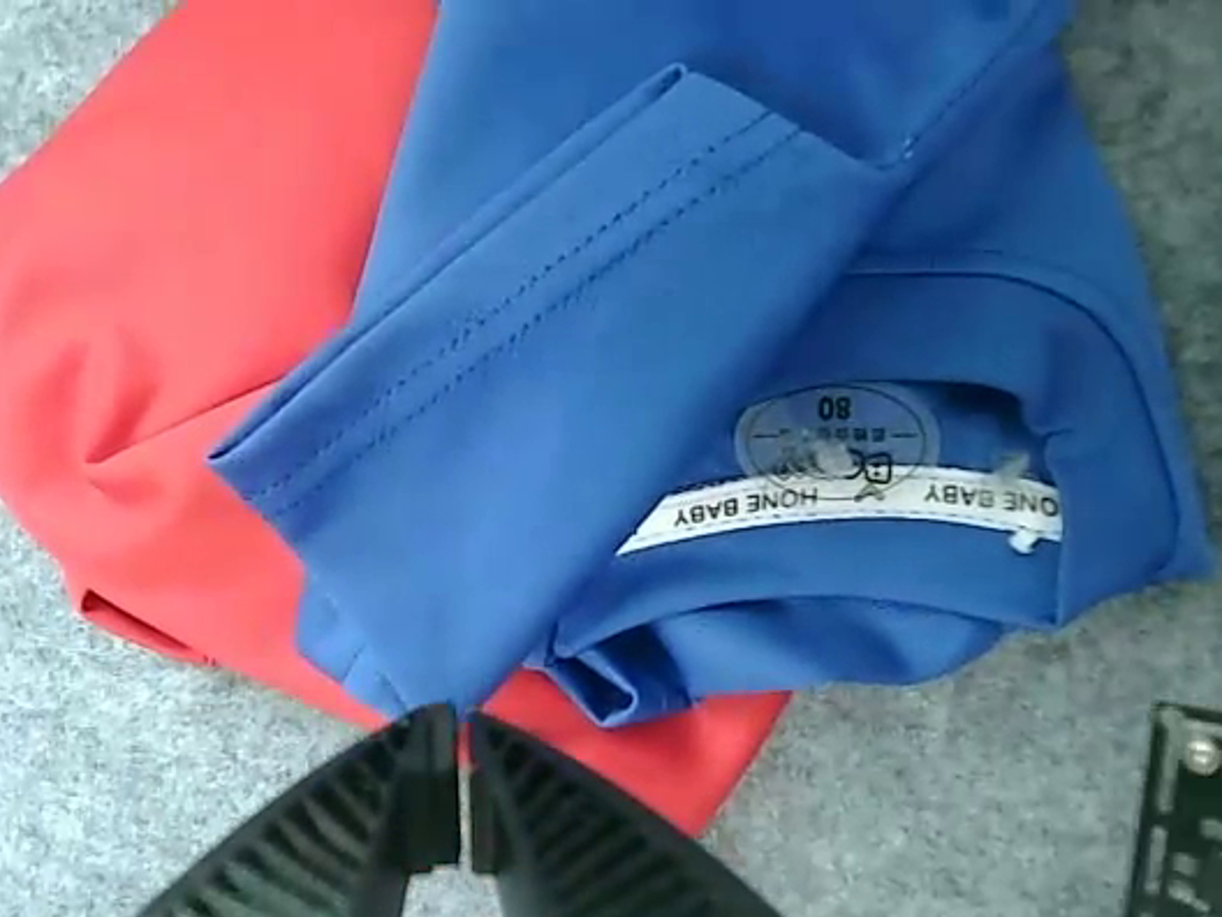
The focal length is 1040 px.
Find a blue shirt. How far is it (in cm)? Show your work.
Position in the image: (707, 348)
Opposite edges: (308, 362), (1165, 362)
Size in pixels = 1165 - 308 = 857 px
Real size: about 15.1 cm
Distance = focal length * real size / size in pixels = 1040 * 15.1 / 857 = 18.3 cm
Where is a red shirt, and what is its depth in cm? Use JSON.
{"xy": [130, 348], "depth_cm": 20.8}
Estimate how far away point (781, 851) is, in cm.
22.4
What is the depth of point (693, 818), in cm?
21.1
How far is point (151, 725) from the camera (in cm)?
25.6
